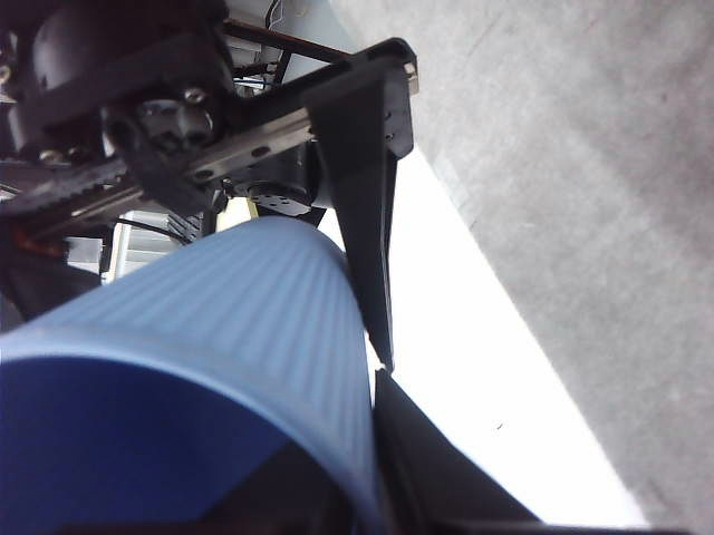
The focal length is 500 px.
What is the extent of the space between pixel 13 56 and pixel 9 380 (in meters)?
0.095

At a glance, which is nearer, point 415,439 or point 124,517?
point 415,439

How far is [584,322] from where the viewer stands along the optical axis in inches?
11.12

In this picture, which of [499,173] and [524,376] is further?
[499,173]

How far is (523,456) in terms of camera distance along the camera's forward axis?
0.314 metres

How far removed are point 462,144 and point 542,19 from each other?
95mm

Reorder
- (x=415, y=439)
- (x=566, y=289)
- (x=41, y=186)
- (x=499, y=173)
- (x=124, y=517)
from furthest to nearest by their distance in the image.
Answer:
(x=499, y=173) > (x=566, y=289) > (x=41, y=186) > (x=124, y=517) > (x=415, y=439)

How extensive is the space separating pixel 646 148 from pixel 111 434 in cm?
26.3

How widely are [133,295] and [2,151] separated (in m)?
0.106

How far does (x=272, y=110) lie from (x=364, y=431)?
0.342ft

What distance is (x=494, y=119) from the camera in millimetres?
350

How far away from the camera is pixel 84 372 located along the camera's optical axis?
0.380 feet

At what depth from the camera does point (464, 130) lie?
1.233 feet

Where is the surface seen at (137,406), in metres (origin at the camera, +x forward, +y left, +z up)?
(0.129, 0.058, -0.036)

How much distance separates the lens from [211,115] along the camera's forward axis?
14.3 cm

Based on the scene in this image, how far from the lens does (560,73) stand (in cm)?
30.4

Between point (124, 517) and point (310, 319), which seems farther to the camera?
point (124, 517)

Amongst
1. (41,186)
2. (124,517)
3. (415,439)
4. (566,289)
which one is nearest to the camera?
(415,439)

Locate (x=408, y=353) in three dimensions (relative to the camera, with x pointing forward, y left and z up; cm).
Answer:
(42.3, -3.5, -7.4)

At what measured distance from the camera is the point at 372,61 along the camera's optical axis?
5.69 inches

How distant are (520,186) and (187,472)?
0.864 feet

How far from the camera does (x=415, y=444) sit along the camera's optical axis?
0.288 feet

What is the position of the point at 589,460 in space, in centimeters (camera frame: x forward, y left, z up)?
(27.6, -12.1, -10.6)
